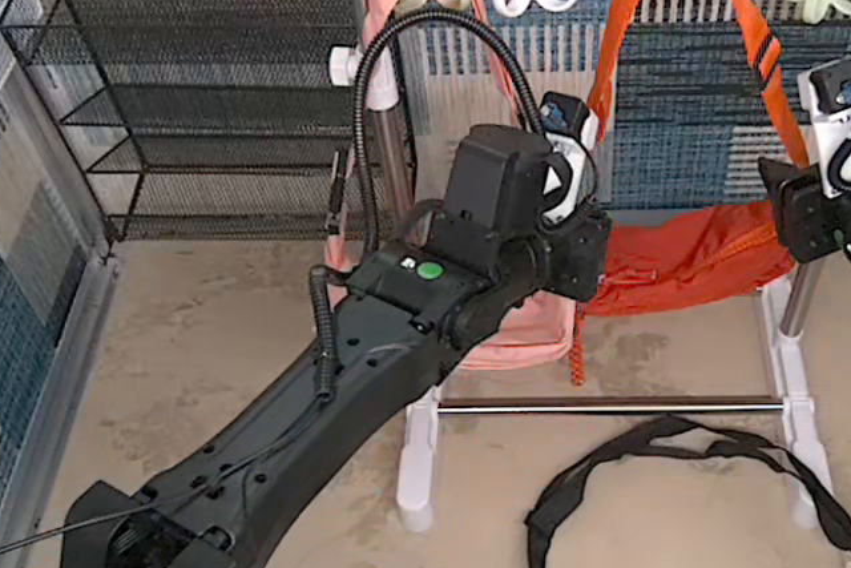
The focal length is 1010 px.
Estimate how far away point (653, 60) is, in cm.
110.0
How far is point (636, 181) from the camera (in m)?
1.233
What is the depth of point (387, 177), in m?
0.866
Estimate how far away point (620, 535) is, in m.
0.966
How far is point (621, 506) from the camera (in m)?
0.990
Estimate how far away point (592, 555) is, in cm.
96.9
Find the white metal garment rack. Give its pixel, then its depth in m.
(422, 411), 1.009 m
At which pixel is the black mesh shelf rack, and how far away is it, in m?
(220, 63), 1.093 m
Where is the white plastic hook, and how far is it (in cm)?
(512, 0), 72.9 cm
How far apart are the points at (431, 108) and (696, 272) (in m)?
0.382
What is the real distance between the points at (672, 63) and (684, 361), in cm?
32.6
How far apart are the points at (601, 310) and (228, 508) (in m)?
0.522
